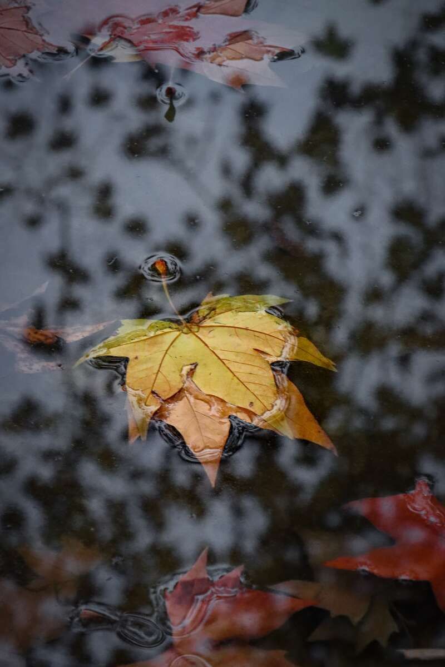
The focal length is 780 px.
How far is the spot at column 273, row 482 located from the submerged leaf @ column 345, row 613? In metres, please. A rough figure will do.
That's roughly 0.09 metres.
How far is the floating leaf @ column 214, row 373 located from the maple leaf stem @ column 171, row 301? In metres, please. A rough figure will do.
That's roughly 0.08 metres.
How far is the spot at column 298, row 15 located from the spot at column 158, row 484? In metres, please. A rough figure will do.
That's roughly 0.42 metres.
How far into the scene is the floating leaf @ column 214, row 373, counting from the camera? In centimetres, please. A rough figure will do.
About 47 centimetres from the camera.
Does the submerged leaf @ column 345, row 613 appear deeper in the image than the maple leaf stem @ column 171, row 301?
nope
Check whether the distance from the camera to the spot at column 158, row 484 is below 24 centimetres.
nope
